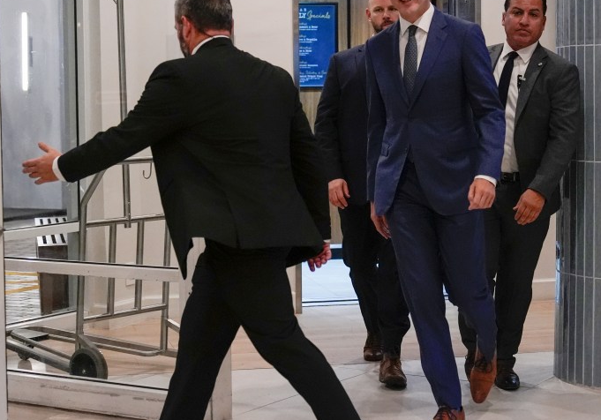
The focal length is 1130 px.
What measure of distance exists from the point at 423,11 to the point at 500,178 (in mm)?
949

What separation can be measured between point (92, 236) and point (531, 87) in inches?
71.3

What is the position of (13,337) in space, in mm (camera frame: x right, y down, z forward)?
(-1216, 541, 4777)

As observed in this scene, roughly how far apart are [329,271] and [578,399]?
4.11 m

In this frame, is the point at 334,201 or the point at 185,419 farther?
the point at 334,201

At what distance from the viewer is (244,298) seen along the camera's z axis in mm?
3089

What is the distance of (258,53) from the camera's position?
644 centimetres

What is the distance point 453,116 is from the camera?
3.80m

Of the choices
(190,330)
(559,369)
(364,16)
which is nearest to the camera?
(190,330)

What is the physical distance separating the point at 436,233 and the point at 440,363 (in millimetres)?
443

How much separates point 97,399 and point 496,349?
5.07 ft

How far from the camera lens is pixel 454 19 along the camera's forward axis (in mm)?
3820

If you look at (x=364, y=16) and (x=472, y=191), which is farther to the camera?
(x=364, y=16)

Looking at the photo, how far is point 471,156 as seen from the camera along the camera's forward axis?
383 cm

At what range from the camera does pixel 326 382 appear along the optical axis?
10.1 feet

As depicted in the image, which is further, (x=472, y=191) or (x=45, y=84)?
(x=45, y=84)

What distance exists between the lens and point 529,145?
14.6 feet

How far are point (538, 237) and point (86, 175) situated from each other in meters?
2.12

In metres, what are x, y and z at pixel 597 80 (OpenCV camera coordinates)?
(1.18, -0.51, 4.45)

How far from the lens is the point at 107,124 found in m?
4.32

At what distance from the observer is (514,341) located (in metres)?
4.56

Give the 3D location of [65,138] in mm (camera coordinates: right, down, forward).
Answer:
(-966, -292, 4634)

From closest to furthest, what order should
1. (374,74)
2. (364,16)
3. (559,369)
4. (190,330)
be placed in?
(190,330) < (374,74) < (559,369) < (364,16)
